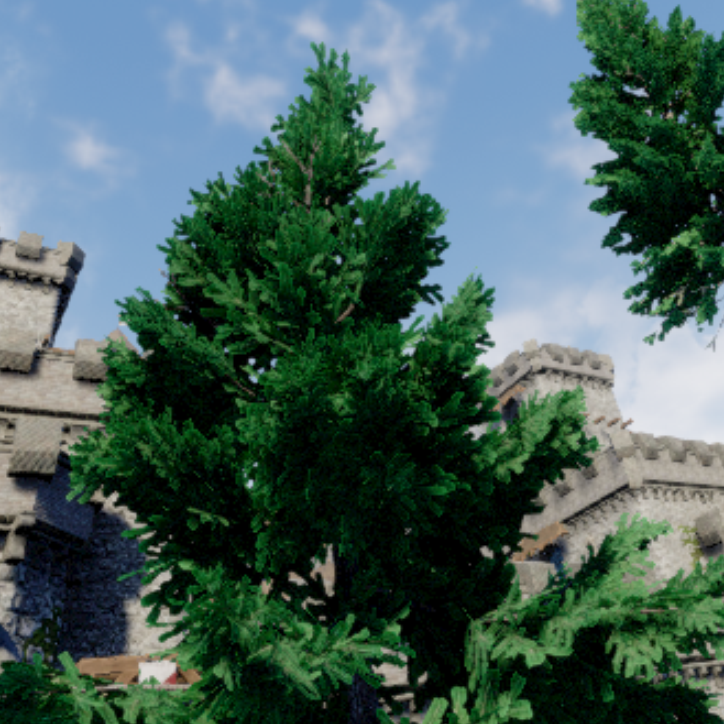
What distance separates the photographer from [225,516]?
4557mm

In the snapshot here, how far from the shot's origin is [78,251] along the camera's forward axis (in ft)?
162

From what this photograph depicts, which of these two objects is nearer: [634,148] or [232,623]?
[232,623]

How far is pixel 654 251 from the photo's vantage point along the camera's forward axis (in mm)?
13016

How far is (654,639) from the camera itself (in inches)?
150

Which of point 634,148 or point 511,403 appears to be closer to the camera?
point 634,148

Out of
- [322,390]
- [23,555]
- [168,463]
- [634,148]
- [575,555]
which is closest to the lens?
[322,390]

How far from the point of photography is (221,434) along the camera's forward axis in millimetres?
4359

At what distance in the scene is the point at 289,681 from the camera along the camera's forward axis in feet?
9.86

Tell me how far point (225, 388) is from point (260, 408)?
5.06 feet

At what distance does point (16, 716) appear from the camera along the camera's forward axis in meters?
3.04

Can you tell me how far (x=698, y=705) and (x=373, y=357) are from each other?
3.18m

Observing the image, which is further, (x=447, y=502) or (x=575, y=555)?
(x=575, y=555)

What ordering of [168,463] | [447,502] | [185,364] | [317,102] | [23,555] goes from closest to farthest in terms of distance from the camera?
[168,463] < [447,502] < [185,364] < [317,102] < [23,555]

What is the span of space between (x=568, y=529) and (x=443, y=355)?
53118 millimetres

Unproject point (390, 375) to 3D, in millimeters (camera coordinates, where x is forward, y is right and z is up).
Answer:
(4090, 182, -47)

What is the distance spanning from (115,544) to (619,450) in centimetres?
3359

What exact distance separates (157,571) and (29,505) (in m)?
22.5

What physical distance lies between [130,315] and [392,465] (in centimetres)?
250

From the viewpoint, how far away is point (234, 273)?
18.9 feet

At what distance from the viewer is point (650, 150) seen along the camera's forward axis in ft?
41.1

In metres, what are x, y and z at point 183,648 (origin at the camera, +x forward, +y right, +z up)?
(2.74, -0.61, -0.97)

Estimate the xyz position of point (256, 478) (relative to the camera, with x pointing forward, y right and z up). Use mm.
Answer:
(4294, -584, -632)
